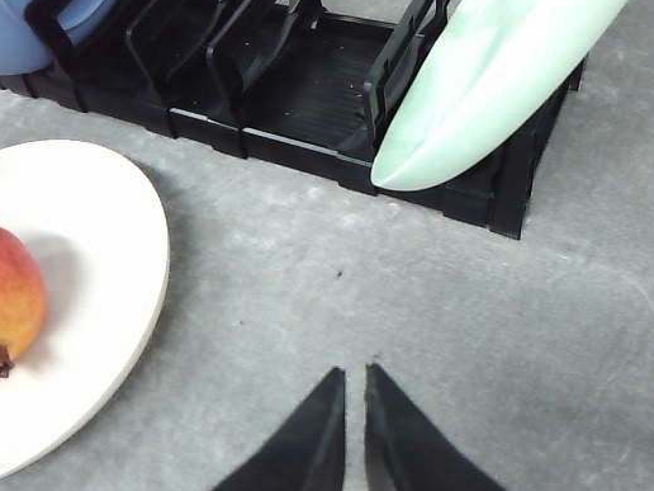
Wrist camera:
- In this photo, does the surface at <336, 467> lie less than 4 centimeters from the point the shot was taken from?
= nope
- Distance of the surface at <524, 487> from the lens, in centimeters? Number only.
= 22.7
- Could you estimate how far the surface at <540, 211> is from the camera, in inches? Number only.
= 11.4
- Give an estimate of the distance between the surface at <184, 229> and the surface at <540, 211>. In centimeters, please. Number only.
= 19.6
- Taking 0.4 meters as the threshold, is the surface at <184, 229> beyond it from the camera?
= nope
